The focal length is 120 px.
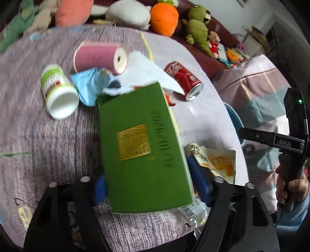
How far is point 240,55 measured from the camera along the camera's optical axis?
1063 mm

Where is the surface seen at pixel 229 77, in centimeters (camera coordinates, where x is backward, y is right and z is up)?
(-57.3, 47.3, 29.7)

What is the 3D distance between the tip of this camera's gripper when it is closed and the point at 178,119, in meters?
0.13

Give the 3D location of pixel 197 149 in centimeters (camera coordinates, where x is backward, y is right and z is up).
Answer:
(-18.8, 7.8, -3.9)

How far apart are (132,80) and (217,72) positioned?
811mm

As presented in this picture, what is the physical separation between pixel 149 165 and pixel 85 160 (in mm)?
105

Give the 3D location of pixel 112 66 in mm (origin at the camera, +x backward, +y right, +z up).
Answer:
(-161, -60, 93)

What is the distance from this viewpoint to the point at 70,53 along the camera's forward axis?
0.22 meters

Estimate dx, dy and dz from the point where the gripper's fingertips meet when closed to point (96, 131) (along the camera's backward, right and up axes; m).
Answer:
(-0.033, -0.082, 0.027)

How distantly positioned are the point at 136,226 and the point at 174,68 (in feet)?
1.01

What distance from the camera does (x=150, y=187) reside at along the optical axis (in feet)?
0.24

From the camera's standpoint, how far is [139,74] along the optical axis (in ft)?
0.65

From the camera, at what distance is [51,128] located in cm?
13.1

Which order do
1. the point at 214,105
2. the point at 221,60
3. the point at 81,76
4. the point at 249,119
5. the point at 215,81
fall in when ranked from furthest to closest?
the point at 221,60 > the point at 215,81 > the point at 249,119 > the point at 214,105 > the point at 81,76

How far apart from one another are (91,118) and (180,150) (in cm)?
14.9

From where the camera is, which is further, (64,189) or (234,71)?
(234,71)

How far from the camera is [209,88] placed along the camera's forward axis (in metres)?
0.38

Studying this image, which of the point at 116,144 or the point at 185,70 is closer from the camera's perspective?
the point at 116,144

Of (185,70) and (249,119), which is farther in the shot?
(249,119)

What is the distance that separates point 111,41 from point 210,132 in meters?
0.41

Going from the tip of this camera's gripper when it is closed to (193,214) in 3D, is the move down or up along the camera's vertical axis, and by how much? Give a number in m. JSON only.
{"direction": "down", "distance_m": 0.088}

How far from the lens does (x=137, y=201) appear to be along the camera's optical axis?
72 millimetres

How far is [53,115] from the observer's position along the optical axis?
131 millimetres

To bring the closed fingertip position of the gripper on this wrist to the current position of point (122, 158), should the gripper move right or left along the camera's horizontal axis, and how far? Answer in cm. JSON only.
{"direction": "left", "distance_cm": 2.2}

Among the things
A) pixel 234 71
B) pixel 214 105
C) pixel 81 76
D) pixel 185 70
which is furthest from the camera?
pixel 234 71

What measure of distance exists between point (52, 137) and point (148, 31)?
836 mm

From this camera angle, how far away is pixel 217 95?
37.7 centimetres
